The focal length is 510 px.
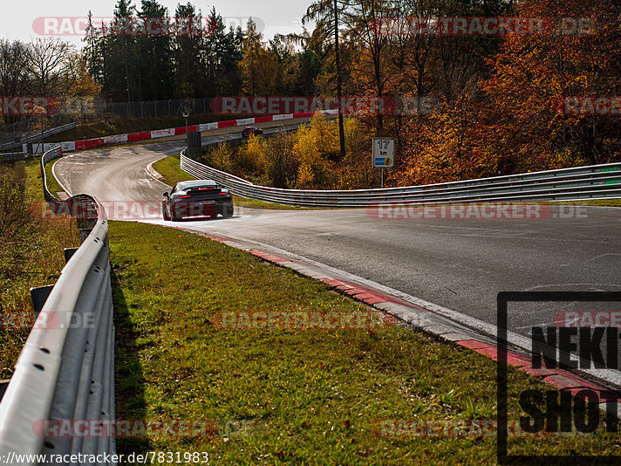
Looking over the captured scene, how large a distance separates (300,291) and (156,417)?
284cm

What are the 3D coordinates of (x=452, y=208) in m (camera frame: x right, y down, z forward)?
(4.70, -0.82, 16.74)

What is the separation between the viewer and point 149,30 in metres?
76.7

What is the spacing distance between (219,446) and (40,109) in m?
67.0

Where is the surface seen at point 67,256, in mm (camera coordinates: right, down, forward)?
(-2350, 224, 4980)

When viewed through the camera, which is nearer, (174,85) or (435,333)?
(435,333)

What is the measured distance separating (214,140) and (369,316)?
55.5 m

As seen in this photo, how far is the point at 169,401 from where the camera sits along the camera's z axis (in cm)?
338

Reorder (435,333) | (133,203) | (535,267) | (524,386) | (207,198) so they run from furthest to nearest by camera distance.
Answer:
(133,203), (207,198), (535,267), (435,333), (524,386)

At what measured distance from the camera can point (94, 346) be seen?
296 cm

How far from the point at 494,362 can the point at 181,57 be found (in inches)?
3255

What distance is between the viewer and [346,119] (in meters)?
54.2

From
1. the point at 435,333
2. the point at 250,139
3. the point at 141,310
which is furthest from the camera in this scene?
the point at 250,139

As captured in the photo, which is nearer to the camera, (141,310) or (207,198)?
(141,310)

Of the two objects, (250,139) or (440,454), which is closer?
(440,454)

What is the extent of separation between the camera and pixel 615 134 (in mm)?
25276

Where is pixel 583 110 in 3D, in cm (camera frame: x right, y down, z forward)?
(1294, -580, 2376)

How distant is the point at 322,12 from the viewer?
37.7m

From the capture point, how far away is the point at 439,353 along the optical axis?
12.7ft

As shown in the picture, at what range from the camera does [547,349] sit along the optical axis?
401cm

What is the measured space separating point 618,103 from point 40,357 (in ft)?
85.7

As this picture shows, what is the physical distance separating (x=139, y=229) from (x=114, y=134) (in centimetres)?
5527

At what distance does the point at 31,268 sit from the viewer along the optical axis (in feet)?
25.8
